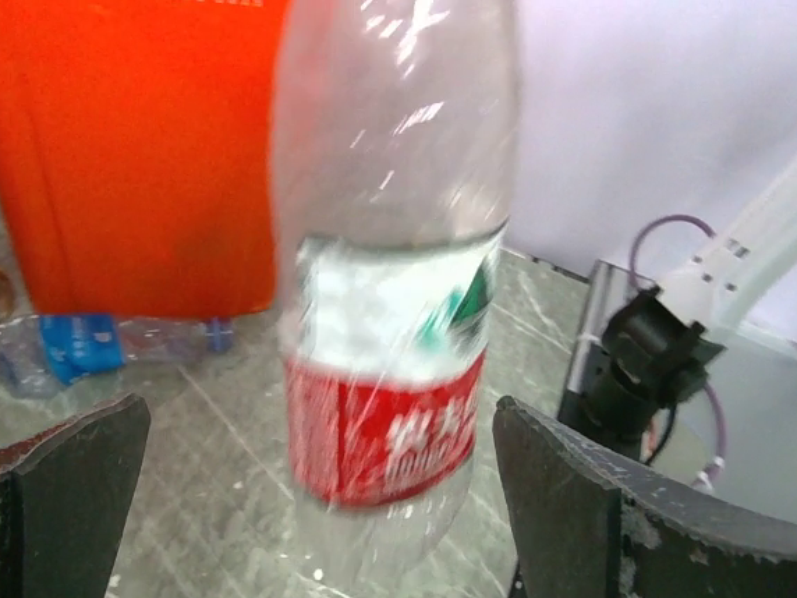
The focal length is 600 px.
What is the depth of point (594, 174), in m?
0.751
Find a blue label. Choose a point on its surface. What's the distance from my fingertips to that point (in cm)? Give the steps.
Where the fingertips would meet: at (317, 406), depth ≈ 14.9 cm
Blue label: at (80, 338), depth ≈ 49.6 cm
Ahead = object depth − fingertip depth = 49.6 − 14.9 = 34.7 cm
Right of the fingertips ≈ -21.1 cm
Down from the fingertips ≈ -1.6 cm
Total distance = √(ahead² + right² + down²) = √(34.7² + (-21.1)² + (-1.6)²) = 40.6 cm
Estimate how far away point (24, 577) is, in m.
0.092
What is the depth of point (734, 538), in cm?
6.5
